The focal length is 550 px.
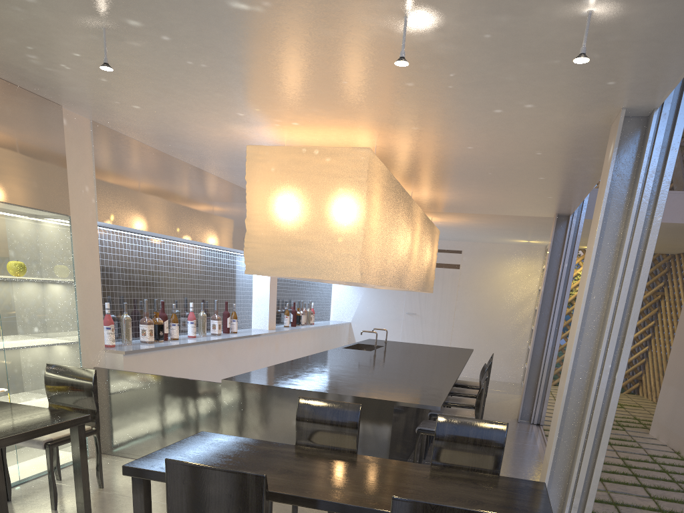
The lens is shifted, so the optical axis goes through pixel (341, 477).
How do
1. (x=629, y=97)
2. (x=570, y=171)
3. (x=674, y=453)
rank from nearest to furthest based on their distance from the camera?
(x=629, y=97) → (x=570, y=171) → (x=674, y=453)

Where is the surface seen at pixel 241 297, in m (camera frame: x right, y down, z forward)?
(-0.66, -1.18, 3.60)

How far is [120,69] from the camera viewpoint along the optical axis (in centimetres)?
145

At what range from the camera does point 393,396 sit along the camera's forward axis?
1984mm

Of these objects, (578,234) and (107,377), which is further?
(578,234)

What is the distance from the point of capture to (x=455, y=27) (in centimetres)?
109

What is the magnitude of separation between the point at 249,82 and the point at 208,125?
52 centimetres

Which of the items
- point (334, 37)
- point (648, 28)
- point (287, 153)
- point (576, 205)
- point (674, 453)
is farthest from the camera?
point (674, 453)

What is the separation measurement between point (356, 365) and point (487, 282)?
2.99 m

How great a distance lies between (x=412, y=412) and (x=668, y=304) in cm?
366

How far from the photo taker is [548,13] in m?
1.01

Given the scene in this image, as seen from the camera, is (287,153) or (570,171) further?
(570,171)

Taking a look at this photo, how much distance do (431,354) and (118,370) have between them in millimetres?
2057

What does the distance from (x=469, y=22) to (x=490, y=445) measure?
92cm

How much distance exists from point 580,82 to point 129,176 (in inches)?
66.9

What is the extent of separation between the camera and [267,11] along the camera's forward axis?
1084 mm

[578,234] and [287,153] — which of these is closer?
[287,153]

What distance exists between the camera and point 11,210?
67.0 inches

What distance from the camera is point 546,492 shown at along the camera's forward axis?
1250 mm

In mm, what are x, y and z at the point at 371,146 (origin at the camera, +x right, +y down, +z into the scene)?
(109, -1218, 2024)

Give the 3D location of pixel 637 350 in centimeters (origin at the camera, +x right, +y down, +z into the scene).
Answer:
(288, -124, 535)

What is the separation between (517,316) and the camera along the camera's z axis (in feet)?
16.8

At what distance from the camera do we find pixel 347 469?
1.30 m
